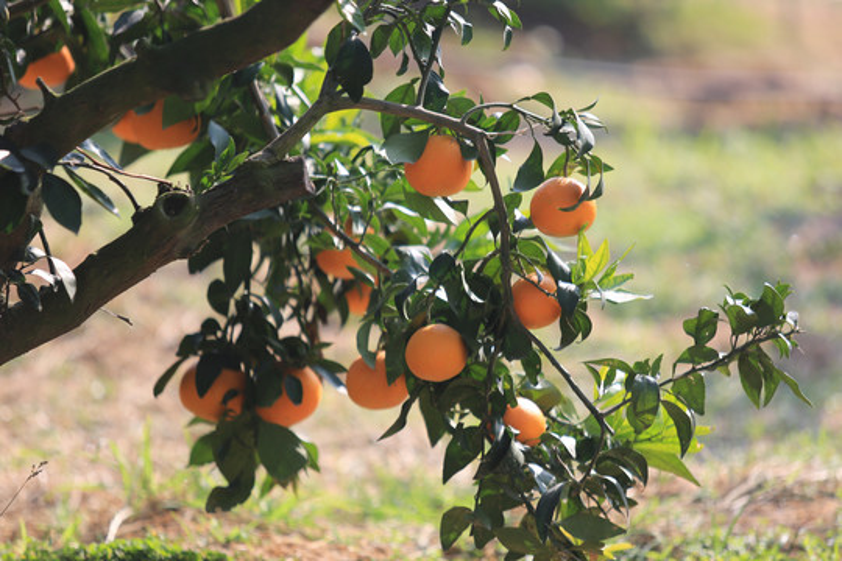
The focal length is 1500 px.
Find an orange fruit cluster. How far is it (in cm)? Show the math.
Position in the image: (234, 396)
Edge pixels: (180, 395), (320, 399)
Apparent span = √((320 − 180)² + (399 − 395)²) = 140 px
Actual span ≈ 17.4 cm
Distance from the camera = focal length × actual span ÷ apparent span = 1500 × 17.4 ÷ 140 = 186.4 cm
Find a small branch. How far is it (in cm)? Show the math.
Position in the image: (432, 58)
Edge pixels: (418, 105), (448, 5)
Apparent span = √((448 − 418)² + (105 − 5)²) = 104 px
Actual span ≈ 11.3 cm
Distance from the camera = focal length × actual span ÷ apparent span = 1500 × 11.3 ÷ 104 = 163.0 cm
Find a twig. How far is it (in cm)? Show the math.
Position in the image: (351, 243)
Edge pixels: (314, 209), (389, 275)
Apparent span = √((389 − 314)² + (275 − 209)²) = 100 px
Actual span ≈ 11.6 cm
Distance from the camera = focal length × actual span ÷ apparent span = 1500 × 11.6 ÷ 100 = 174.0 cm
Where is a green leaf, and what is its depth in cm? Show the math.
Position in the image: (353, 67)
Edge pixels: (353, 36), (354, 100)
Apparent span = √((354 − 353)² + (100 − 36)²) = 64 px
Actual span ≈ 6.8 cm
Distance from the camera = focal length × actual span ÷ apparent span = 1500 × 6.8 ÷ 64 = 159.4 cm
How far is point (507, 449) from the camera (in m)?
1.61
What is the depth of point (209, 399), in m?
1.85
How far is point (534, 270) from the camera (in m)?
1.63
